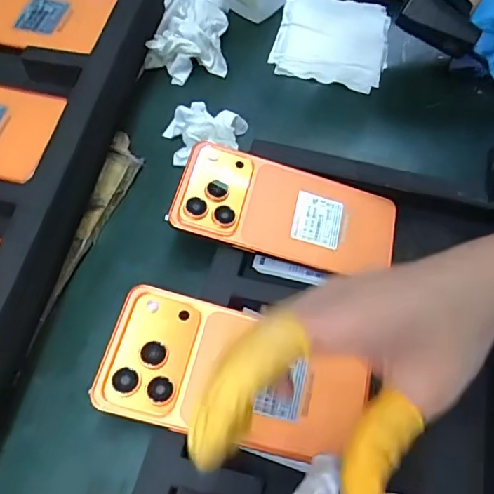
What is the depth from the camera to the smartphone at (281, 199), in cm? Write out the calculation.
Opposite edges: (179, 180), (393, 248)
Real size across the line of sight: about 16.8 cm
Size in the image = sqrt((393 - 179)^2 + (248 - 180)^2) = 225 px
Focal length: about 510 px
Distance from the camera = focal length * real size / size in the image = 510 * 16.8 / 225 = 38.1 cm
